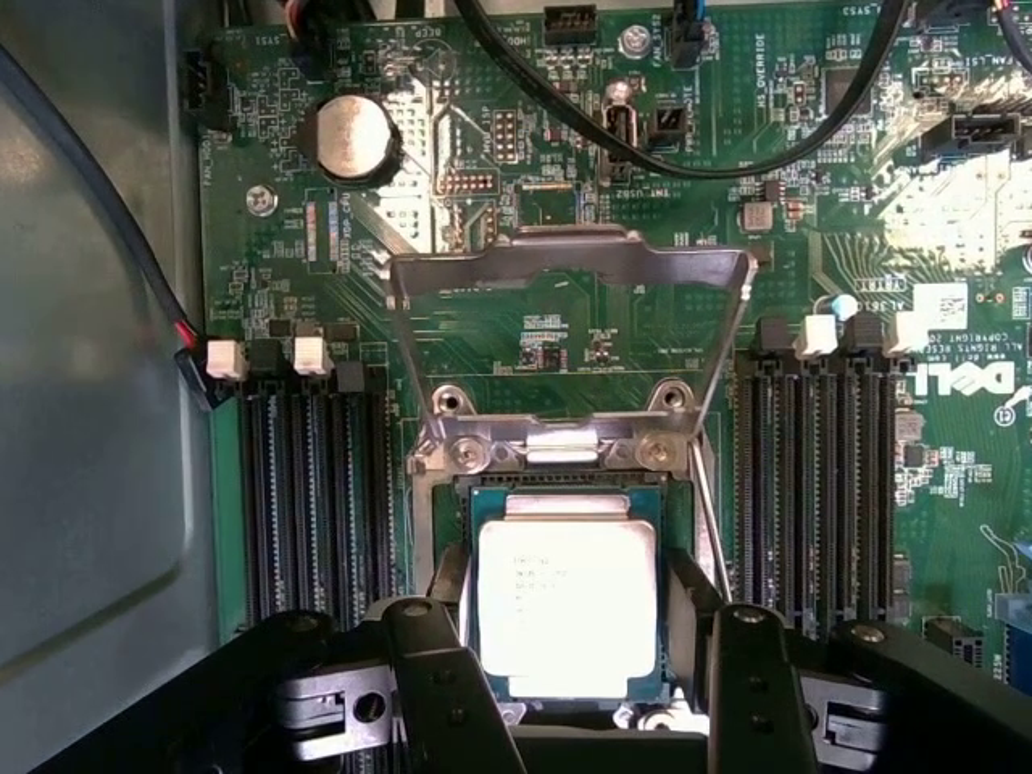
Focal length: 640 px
### How much distance separates the camera from the cpu?
1. 24.3 cm
2. 14.3 cm
3. 8.4 cm
2.

### Judging by the image, how wide do you think the coin battery is?
2.1 cm

